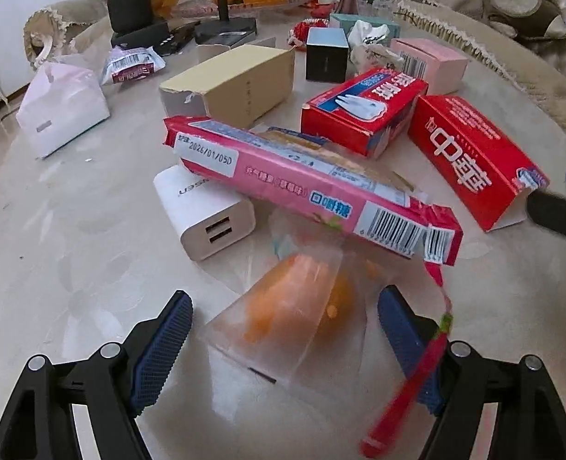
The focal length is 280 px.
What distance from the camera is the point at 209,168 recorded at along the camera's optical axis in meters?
0.11

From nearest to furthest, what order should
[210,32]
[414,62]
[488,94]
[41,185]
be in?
[41,185], [414,62], [488,94], [210,32]

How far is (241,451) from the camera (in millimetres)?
86

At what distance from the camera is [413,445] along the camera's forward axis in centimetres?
8.3

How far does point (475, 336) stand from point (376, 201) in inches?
3.48

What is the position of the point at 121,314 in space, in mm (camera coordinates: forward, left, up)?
(119, 79, -42)

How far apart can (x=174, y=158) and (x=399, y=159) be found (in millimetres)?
158

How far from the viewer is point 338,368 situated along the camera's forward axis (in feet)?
0.35

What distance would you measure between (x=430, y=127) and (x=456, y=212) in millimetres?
63

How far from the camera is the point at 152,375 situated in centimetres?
7.2

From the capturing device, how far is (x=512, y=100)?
0.27 metres

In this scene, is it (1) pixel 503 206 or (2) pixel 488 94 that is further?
(2) pixel 488 94

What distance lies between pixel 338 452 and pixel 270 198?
10.6 centimetres

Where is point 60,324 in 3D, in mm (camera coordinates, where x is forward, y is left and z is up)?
(113, 121, -52)

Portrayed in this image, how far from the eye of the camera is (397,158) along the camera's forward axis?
0.18m

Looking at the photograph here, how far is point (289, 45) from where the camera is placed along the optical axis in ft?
1.08

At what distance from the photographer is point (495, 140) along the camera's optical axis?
14.2 centimetres

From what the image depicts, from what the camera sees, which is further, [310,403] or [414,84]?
[414,84]

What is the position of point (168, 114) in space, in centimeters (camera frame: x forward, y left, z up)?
(18.2, 8.3, 8.3)

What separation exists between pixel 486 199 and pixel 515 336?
82 millimetres

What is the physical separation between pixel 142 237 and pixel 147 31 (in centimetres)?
39.5

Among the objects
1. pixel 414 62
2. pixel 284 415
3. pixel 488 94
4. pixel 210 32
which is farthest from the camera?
pixel 210 32
